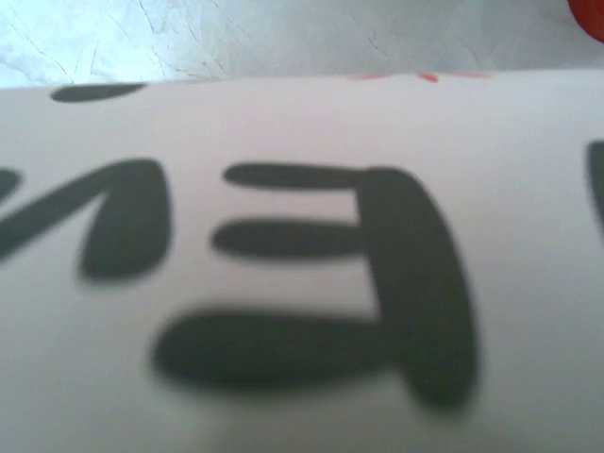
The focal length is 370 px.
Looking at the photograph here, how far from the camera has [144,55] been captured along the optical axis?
9.61 inches

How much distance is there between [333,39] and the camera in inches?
9.31

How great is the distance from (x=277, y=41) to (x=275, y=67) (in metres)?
0.015

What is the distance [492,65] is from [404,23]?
0.207 feet

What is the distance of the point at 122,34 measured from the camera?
0.241 metres

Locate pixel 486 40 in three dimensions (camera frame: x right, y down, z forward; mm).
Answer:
(119, -119, 232)

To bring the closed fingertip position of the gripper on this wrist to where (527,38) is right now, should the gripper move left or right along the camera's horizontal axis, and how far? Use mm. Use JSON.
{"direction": "right", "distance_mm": 143}

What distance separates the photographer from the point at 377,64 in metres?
0.239

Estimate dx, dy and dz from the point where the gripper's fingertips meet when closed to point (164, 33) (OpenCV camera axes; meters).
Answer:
(-0.088, -0.162, 0.147)

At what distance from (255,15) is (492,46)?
15.2 centimetres

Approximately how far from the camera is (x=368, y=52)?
0.238m

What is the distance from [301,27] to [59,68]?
0.165m

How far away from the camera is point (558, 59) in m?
0.233

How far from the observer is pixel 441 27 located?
232 mm

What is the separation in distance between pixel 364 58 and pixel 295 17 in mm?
51

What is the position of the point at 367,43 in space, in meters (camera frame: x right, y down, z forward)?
(0.045, -0.118, 0.236)

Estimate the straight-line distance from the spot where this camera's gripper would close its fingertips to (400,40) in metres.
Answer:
0.219

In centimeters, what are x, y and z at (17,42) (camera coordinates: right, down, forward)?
(-18.7, -12.3, 24.6)

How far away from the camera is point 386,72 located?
240 millimetres

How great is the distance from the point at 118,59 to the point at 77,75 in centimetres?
3.1

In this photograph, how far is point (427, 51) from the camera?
236 millimetres
